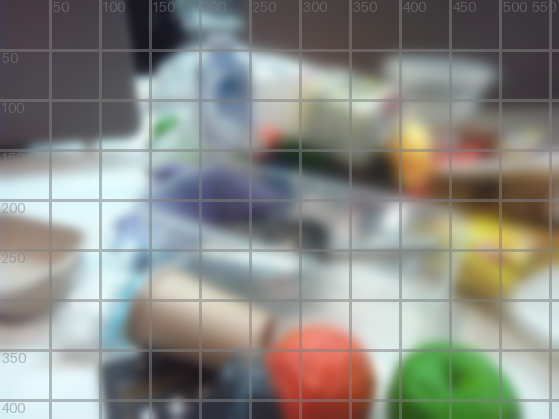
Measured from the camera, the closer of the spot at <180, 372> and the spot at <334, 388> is the spot at <334, 388>.
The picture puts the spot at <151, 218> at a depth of 13.8 in.
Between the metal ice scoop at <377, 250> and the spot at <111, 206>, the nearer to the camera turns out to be the metal ice scoop at <377, 250>.
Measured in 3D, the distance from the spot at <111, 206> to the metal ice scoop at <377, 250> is 15.6 in.
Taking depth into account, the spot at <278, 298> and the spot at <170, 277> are 3.9 in apart.
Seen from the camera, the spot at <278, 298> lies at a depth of 14.1 in.
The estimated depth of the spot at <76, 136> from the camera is 28.9 in.
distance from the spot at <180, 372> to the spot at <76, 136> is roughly 22.8 in
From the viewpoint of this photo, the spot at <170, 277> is 12.6 in away.
